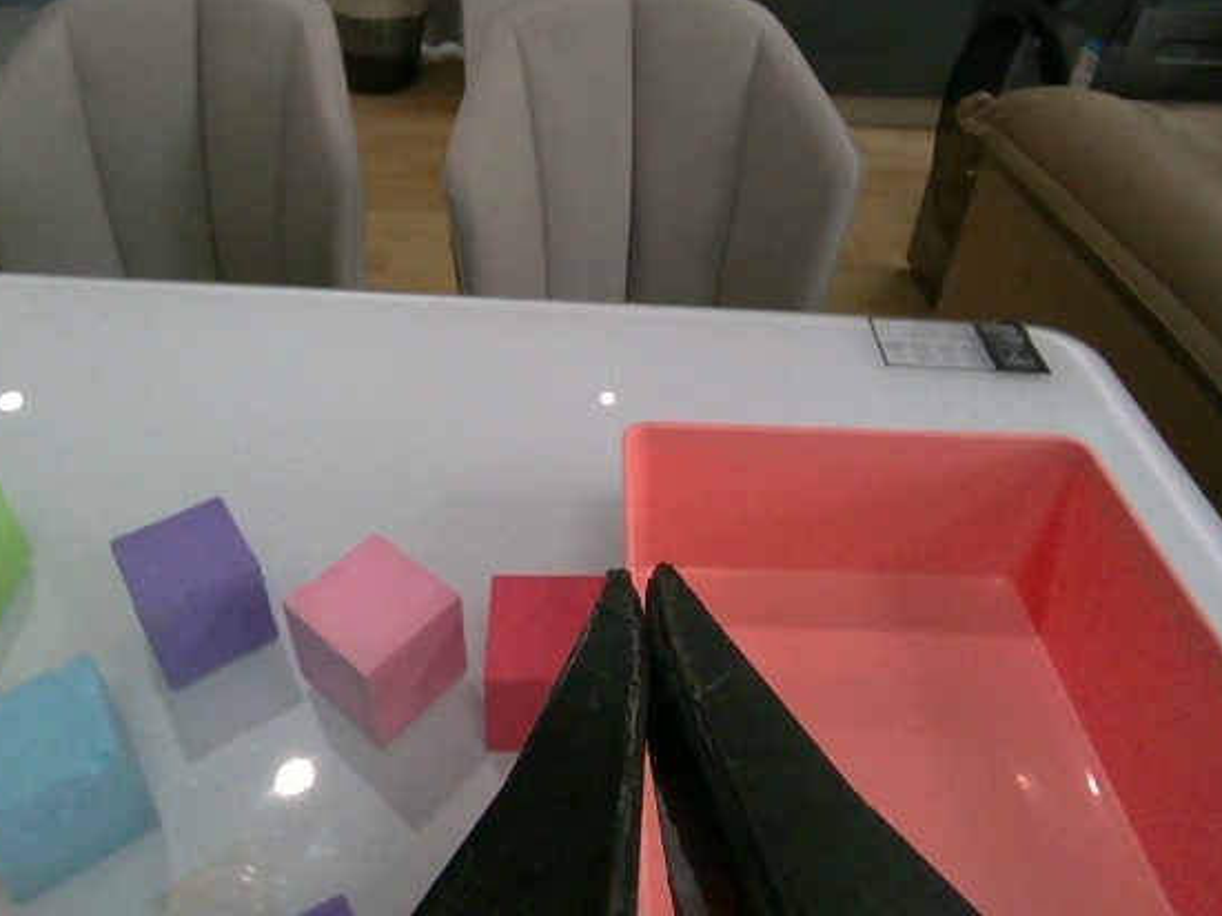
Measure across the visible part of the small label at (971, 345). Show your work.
Physical span ≈ 13.2 cm
Edge pixels: (878, 343), (1034, 347)
Span in pixels = √((1034 - 878)² + (347 - 343)²) = 156 px
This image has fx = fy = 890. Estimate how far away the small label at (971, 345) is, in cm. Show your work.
Distance = focal length · physical span / span in pixels = 890 · 13.2 / 156 = 75.3 cm
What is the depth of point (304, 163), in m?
0.965
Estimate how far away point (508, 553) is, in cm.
54.0
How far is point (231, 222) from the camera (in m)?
1.040
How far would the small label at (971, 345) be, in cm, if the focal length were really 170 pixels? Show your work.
Distance = focal length · physical span / span in pixels = 170 · 13.2 / 156 = 14.4 cm
